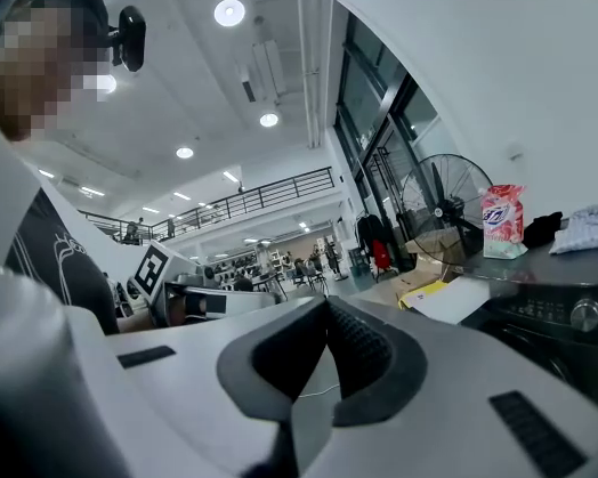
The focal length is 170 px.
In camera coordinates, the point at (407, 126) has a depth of 1.75 m.
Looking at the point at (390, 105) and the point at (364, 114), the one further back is the point at (364, 114).
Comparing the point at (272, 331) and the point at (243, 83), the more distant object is the point at (243, 83).
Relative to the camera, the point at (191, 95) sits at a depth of 2.98 m.
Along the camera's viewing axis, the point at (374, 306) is 0.09 m out.
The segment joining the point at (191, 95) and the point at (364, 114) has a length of 4.10 m.
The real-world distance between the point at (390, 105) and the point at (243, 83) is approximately 3.20 m.
